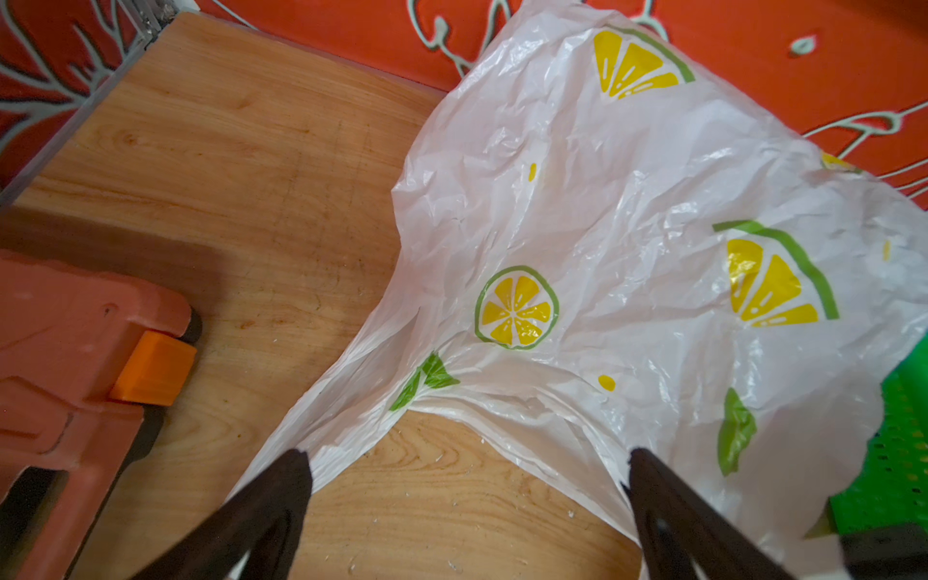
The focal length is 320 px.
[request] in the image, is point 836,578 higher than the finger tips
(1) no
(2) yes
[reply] (1)
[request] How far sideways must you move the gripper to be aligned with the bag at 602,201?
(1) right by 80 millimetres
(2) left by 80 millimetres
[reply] (1)
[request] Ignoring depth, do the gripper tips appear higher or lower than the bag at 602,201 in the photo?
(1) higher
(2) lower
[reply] (2)
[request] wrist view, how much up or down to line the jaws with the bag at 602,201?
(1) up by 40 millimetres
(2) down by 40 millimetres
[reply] (1)
